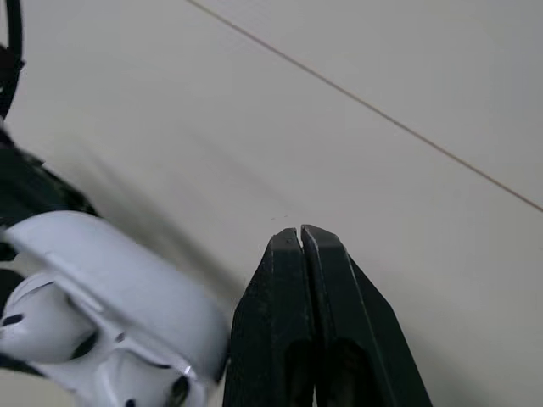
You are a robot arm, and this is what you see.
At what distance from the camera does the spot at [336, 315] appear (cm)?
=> roughly 6.0 centimeters
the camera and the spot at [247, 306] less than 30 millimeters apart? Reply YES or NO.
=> NO
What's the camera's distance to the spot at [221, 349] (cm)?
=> roughly 7.5 centimeters
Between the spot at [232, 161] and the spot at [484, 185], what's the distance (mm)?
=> roughly 178 millimeters
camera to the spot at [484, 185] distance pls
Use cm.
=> roughly 21.8 centimeters
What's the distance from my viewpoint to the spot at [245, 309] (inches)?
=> roughly 2.6 inches
